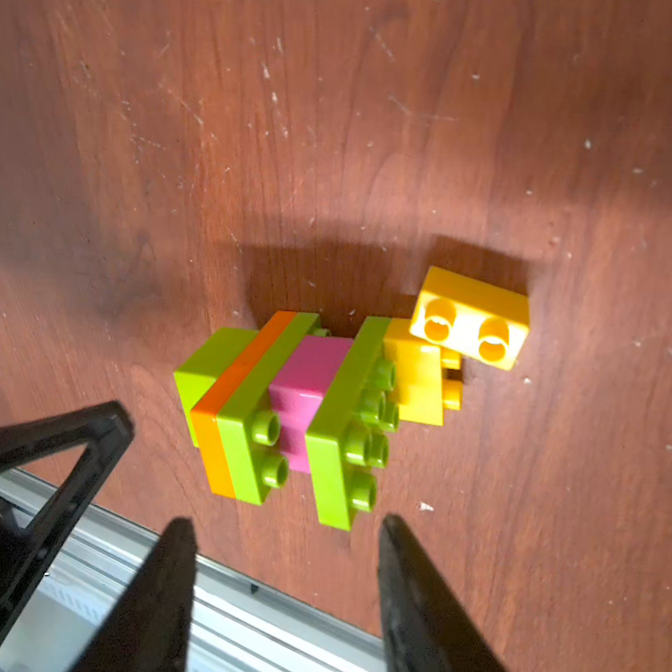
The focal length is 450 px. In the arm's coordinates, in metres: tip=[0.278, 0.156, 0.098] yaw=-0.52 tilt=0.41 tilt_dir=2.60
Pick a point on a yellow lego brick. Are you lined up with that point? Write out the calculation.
Yellow lego brick: pixel (468, 315)
Spot straight below the gripper: (349, 416)
Gap right in the image ~ 0.027 m
Gap up in the image ~ 0.022 m
Image right, in the arm's axes = (cos(yaw), sin(yaw)) = (cos(-0.52), sin(-0.52)) = (0.868, -0.497)
Image up, in the arm's axes = (-sin(yaw), cos(yaw)) = (0.497, 0.868)
Move = gap right * image right + gap up * image up = 0.027 * (0.868, -0.497) + 0.022 * (0.497, 0.868) = (0.034, 0.006) m
New position = tip + move = (0.278, 0.156) + (0.034, 0.006) = (0.312, 0.162) m
Distance to move = sqrt(0.034**2 + 0.006**2) = 0.035 m
Lined up (within 0.02 m)? 0.035 >= 0.02, so no
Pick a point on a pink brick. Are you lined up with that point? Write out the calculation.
Pink brick: pixel (300, 387)
Spot straight below the gripper: (349, 416)
Gap right in the image ~ -0.019 m
Gap up in the image ~ -0.001 m
Image right, in the arm's axes = (cos(yaw), sin(yaw)) = (cos(-0.52), sin(-0.52)) = (0.868, -0.497)
Image up, in the arm's axes = (-sin(yaw), cos(yaw)) = (0.497, 0.868)
Move = gap right * image right + gap up * image up = -0.019 * (0.868, -0.497) + (-0.001) * (0.497, 0.868) = (-0.017, 0.009) m
New position = tip + move = (0.278, 0.156) + (-0.017, 0.009) = (0.261, 0.165) m
Distance to move = sqrt((-0.017)**2 + 0.009**2) = 0.019 m
Lined up (within 0.02 m)? 0.019 < 0.02, so yes
